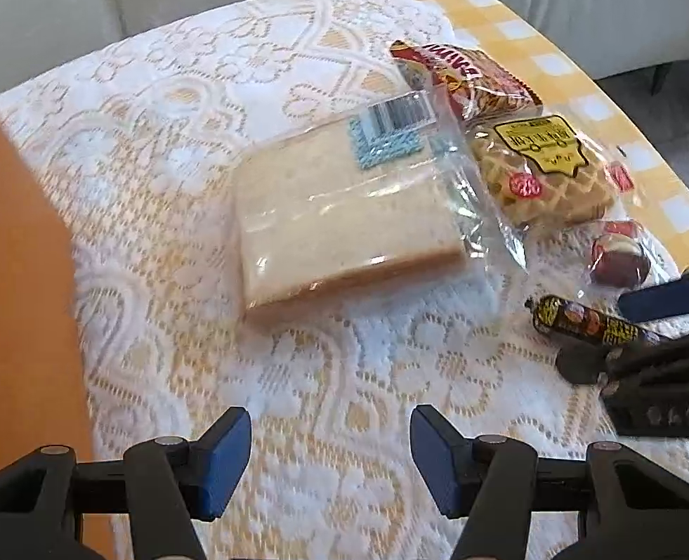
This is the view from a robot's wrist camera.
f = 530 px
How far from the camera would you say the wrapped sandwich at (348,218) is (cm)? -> Approx. 25.3 cm.
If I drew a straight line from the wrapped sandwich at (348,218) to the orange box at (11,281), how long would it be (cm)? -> Approx. 16.1 cm.
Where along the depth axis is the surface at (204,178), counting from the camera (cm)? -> Approx. 32.2 cm.
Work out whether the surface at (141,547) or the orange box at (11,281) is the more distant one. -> The orange box at (11,281).
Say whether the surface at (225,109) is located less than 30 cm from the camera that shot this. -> No.
